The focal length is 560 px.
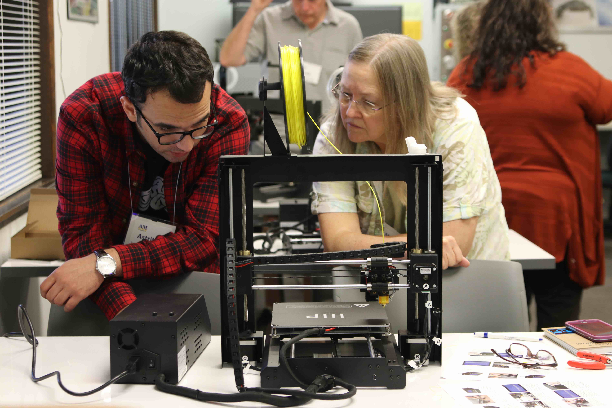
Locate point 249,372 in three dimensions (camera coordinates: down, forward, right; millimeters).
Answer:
(332, 1109, -112)

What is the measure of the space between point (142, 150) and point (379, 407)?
1044 mm

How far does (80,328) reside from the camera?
153 centimetres

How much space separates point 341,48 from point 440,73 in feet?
6.57

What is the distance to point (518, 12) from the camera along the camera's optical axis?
7.17ft

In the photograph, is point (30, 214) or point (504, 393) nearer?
point (504, 393)

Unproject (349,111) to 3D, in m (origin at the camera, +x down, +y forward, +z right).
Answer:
(-0.26, 1.61, 0.13)

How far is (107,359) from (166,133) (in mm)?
588

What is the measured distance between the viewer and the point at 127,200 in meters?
1.70

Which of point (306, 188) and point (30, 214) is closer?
point (30, 214)

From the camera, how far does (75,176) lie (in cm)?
156

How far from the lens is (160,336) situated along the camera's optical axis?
1.06 m

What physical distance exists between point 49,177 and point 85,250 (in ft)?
3.95

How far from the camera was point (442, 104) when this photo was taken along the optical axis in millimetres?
1714

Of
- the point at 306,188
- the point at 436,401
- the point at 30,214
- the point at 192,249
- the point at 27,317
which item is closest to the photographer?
the point at 436,401

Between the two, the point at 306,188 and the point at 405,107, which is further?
the point at 306,188

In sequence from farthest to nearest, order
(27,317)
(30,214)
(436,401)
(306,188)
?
(306,188)
(30,214)
(27,317)
(436,401)

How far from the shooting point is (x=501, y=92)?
222 centimetres

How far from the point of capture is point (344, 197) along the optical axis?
68.9 inches

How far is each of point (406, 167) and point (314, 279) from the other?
1.98ft

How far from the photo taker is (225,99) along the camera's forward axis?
169cm

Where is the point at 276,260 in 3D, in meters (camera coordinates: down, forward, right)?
(0.11, 1.08, -0.06)

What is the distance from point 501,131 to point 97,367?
5.80ft
